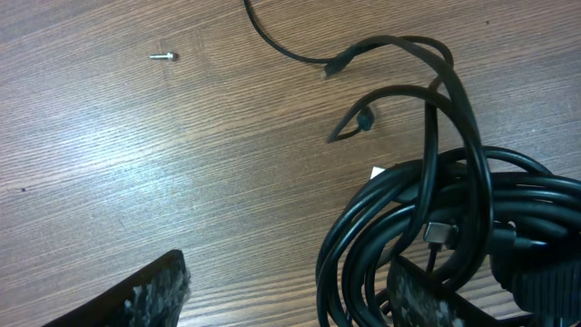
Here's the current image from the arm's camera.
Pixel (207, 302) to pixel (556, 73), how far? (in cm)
35.3 cm
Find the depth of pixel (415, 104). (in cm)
24.8 cm
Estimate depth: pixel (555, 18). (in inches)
9.7 in
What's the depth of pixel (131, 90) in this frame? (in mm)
257 mm
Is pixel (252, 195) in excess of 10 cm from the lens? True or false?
True
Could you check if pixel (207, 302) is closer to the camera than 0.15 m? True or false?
False
